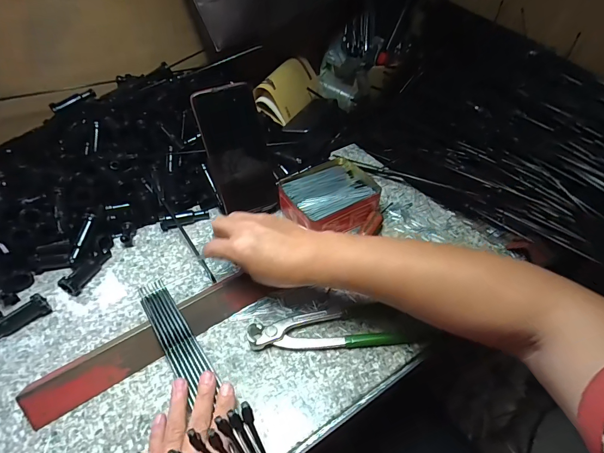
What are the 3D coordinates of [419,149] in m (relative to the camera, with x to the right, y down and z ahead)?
(0.199, -0.130, 0.590)

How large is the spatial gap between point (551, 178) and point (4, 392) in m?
0.697

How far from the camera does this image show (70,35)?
547 mm

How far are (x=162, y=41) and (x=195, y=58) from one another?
59mm

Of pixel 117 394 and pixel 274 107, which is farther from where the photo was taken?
pixel 274 107

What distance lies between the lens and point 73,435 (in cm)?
32.9

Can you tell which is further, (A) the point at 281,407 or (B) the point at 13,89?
(B) the point at 13,89

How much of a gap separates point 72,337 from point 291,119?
1.469 ft

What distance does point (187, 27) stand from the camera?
2.031 ft

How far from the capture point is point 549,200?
48.0 centimetres

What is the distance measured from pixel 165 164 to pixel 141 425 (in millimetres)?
355

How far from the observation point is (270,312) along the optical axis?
41.1cm

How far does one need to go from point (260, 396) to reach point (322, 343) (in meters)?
0.081

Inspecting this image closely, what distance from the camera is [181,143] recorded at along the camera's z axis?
53.5 centimetres

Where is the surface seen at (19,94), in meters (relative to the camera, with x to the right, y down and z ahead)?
(-0.443, -0.207, 0.568)

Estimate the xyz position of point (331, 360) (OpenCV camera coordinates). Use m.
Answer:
(0.032, 0.141, 0.371)

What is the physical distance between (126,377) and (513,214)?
0.527 m

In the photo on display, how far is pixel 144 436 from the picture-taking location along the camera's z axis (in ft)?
1.068

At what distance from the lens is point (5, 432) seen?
333 mm

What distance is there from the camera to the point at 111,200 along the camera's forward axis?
0.516 metres

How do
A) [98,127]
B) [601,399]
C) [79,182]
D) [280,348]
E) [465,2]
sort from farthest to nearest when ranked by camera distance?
[465,2], [98,127], [79,182], [280,348], [601,399]

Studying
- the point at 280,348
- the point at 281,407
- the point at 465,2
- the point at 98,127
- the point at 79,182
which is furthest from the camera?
the point at 465,2

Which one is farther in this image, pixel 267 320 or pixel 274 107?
pixel 274 107
